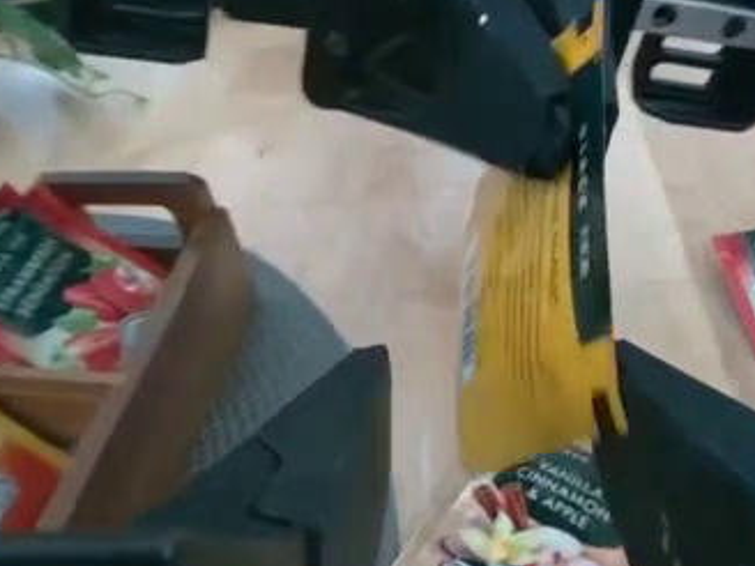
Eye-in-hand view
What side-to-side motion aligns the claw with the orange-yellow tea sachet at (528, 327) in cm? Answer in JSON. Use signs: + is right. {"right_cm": 0.7}
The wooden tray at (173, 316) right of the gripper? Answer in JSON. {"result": false}
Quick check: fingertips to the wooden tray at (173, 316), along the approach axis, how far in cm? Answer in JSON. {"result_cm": 12.2}
